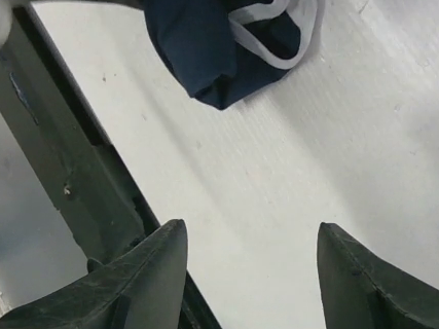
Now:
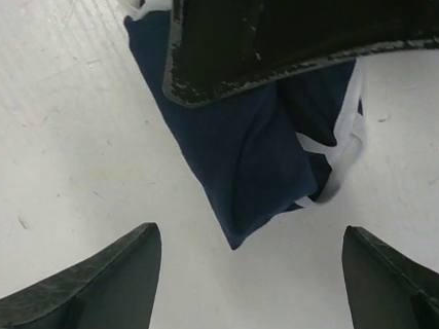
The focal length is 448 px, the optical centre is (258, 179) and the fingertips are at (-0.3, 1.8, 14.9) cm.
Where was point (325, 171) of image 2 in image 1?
[295, 30]
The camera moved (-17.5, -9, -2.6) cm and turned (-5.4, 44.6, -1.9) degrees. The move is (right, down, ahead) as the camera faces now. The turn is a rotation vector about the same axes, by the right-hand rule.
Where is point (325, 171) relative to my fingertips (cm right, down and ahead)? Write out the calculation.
Same point in image 1: (295, 30)
Lens distortion: small
With the camera's turn undone = (295, 30) rotated by (5.4, -44.6, 1.9) degrees = (-116, -80)
Disparity in x = -116 − 325 = -441 px
Pixels from centre = -116 − 258 = -374 px
Depth = (focal length × move right − pixels from centre × move ahead) ÷ disparity = (448 × (-17.5) − (-374) × (-2.6)) ÷ (-441) = (-7840 − 972.4) ÷ (-441) = -8812.4 ÷ (-441) = 20.0 cm
Right of the camera = (x − centre x) × depth ÷ focal length = (325 − 258) × 20.0 ÷ 448 = 3.0 cm
Down from the camera = (y − centre y) × depth ÷ focal length = (171 − 179) × 20.0 ÷ 448 = -0.4 cm
From the fingertips = (right, down, depth) − fingertips = (3.0, -0.4, 20.0) − (-0.3, 1.8, 14.9) = (3.3, -2.2, 5.1) cm
Would closing now pinch that exact spot? no
